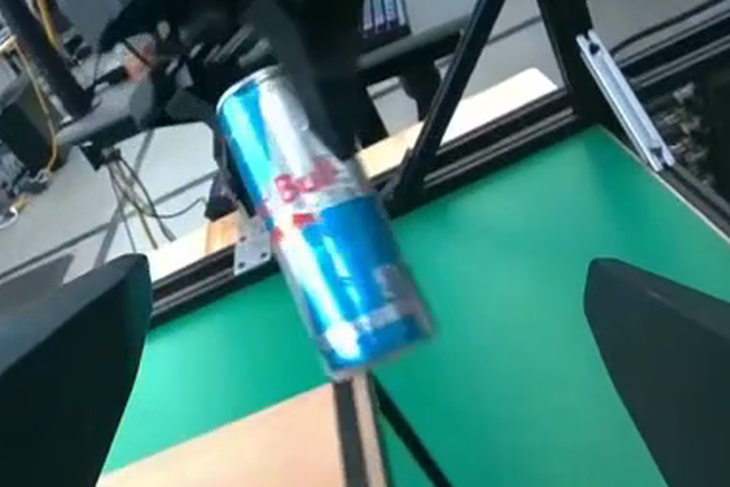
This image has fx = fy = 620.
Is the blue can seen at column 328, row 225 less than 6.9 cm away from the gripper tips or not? No.
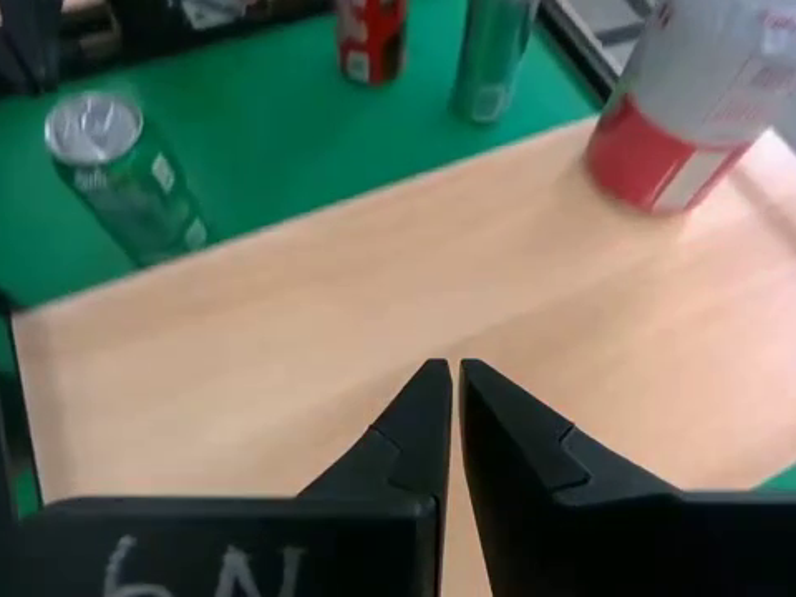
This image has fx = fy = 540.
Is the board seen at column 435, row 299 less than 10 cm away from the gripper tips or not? No.
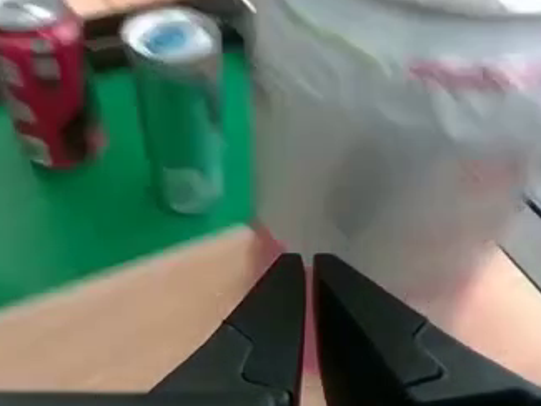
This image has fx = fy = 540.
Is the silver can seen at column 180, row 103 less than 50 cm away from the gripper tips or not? Yes.
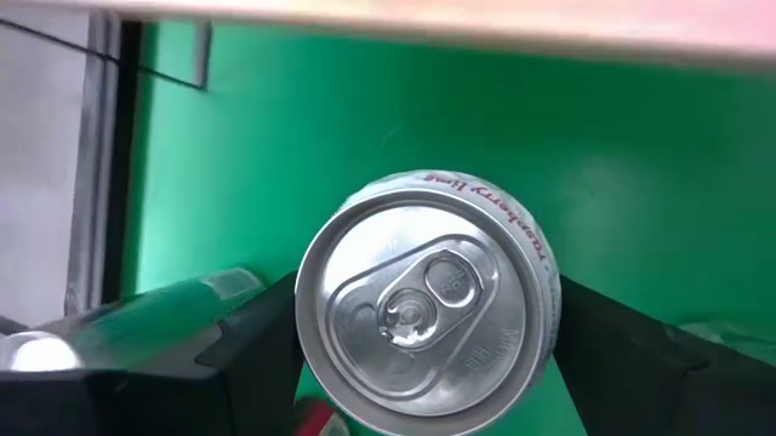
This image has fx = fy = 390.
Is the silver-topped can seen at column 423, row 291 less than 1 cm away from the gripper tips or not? No.
